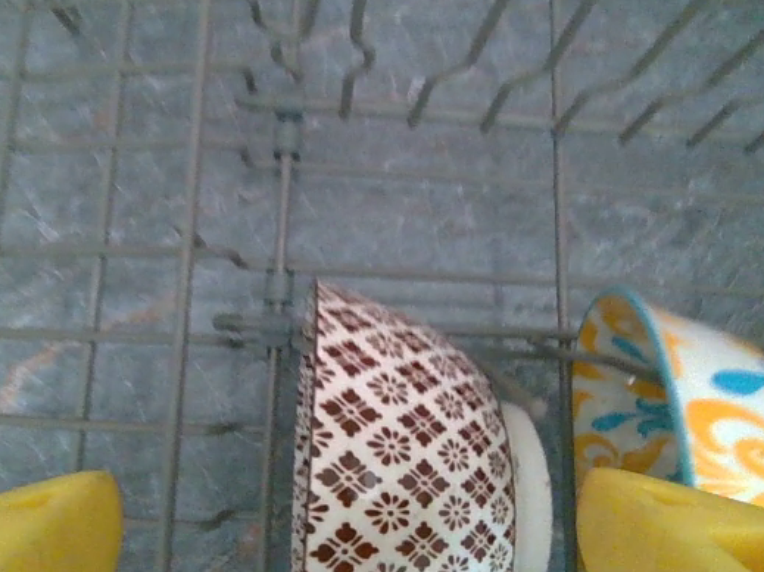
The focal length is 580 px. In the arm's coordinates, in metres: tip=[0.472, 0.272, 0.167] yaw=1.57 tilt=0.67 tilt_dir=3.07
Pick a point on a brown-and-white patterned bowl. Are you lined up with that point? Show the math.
Brown-and-white patterned bowl: at (401, 478)
Where the gripper would land if it went straight down: (345, 487)
Offset right in the picture: about 0.011 m
Offset up in the picture: about 0.001 m
Picture right, in the arm's axes = (cos(yaw), sin(yaw)) = (cos(1.57), sin(1.57)) = (0.001, 1.000)
Picture up, in the arm's axes = (-sin(yaw), cos(yaw)) = (-1.000, 0.001)
Move = offset right * picture right + offset up * picture up = 0.011 * (0.001, 1.000) + 0.001 * (-1.000, 0.001) = (-0.001, 0.011) m
Target = tip + move = (0.472, 0.272) + (-0.001, 0.011) = (0.471, 0.283) m
Length of the move = sqrt((-0.001)^2 + 0.011^2) = 0.011 m
Lined up (within 0.02 m)? 0.011 < 0.02, so yes
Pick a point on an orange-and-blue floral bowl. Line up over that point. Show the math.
Orange-and-blue floral bowl: at (695, 390)
Where the gripper would land if it went straight down: (345, 487)
Offset right in the picture: about 0.077 m
Offset up in the picture: about 0.018 m
Picture right, in the arm's axes = (cos(yaw), sin(yaw)) = (cos(1.57), sin(1.57)) = (0.001, 1.000)
Picture up, in the arm's axes = (-sin(yaw), cos(yaw)) = (-1.000, 0.001)
Move = offset right * picture right + offset up * picture up = 0.077 * (0.001, 1.000) + 0.018 * (-1.000, 0.001) = (-0.018, 0.077) m
Target = tip + move = (0.472, 0.272) + (-0.018, 0.077) = (0.454, 0.349) m
Length of the move = sqrt((-0.018)^2 + 0.077^2) = 0.079 m
Already lined up (within 0.02 m)? 0.079 >= 0.02, so no
